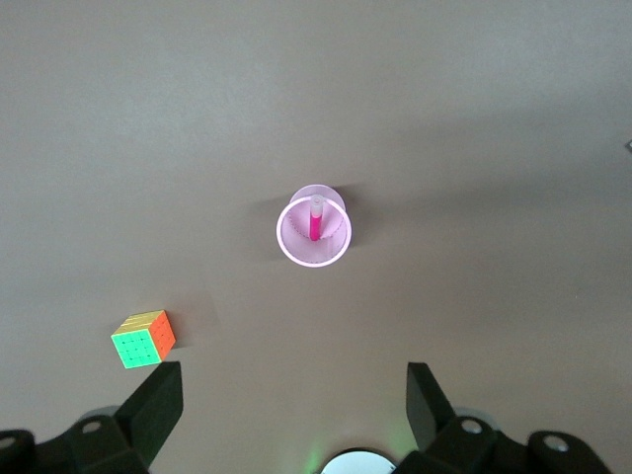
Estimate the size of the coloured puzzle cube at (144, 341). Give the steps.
True size ≈ 8.3 cm
Endpoints: (135, 315), (152, 364)
Apparent size = √((152 − 135)² + (364 − 315)²) = 52 px
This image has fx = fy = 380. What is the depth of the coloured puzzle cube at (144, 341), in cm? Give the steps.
Depth = focal length × true size ÷ apparent size = 380 × 8.3 ÷ 52 = 60.7 cm
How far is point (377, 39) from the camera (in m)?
0.481
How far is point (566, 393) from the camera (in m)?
0.640
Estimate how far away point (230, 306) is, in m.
0.608
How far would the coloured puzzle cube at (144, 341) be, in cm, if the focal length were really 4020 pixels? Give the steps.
Depth = focal length × true size ÷ apparent size = 4020 × 8.3 ÷ 52 = 641.7 cm
